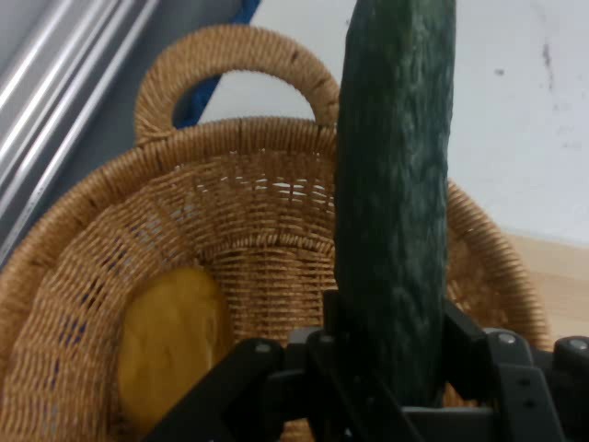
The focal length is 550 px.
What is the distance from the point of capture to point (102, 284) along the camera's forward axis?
0.29 meters

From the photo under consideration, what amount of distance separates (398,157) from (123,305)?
0.21 m

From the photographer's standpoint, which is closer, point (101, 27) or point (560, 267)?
point (560, 267)

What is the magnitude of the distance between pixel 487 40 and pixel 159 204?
0.812 feet

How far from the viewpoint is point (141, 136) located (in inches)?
11.08

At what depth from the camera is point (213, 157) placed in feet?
0.98

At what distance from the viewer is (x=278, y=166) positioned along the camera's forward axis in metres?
0.30

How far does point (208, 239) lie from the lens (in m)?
0.32

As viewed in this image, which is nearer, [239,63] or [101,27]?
[239,63]

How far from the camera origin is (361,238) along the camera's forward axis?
0.451 feet

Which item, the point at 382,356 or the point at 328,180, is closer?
the point at 382,356

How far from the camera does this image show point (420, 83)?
13.2cm

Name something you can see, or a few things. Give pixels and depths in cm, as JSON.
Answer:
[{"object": "cucumber", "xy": [396, 203], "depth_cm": 13.3}, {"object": "basket", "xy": [84, 277], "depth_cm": 28.5}]

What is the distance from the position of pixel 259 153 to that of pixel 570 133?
7.95 inches

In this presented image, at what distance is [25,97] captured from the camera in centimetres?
38.5

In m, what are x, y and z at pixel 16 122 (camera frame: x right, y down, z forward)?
(-0.188, -0.066, 0.378)

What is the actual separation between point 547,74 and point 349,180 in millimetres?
290

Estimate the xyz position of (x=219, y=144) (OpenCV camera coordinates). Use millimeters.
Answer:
(-40, -40, 294)
